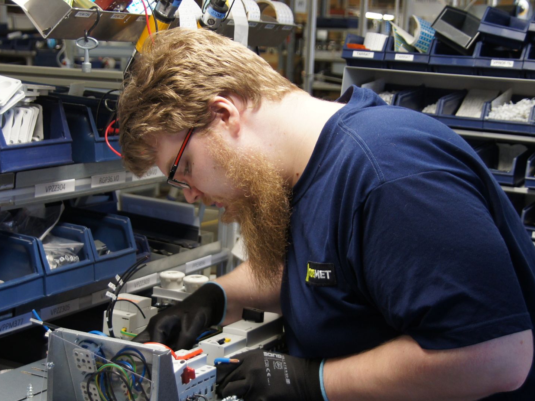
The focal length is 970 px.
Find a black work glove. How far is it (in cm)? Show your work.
Pixel: (187, 318)
Endpoints: (138, 342), (224, 294)
Apparent size = √((224 − 138)² + (342 − 294)²) = 98 px
Physical size ≈ 21.1 cm
Distance from the camera = focal length × physical size / apparent size = 970 × 21.1 / 98 = 208.8 cm
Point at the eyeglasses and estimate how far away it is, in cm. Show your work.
Pixel: (178, 161)
Endpoints: (175, 186), (189, 129)
Apparent size = √((189 − 175)² + (186 − 129)²) = 59 px
Physical size ≈ 11.8 cm
Distance from the camera = focal length × physical size / apparent size = 970 × 11.8 / 59 = 194.0 cm
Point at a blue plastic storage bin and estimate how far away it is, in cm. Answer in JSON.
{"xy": [20, 152], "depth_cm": 216.1}
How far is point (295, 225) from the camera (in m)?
1.895
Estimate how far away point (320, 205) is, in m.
1.806
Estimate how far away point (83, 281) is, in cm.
236.1
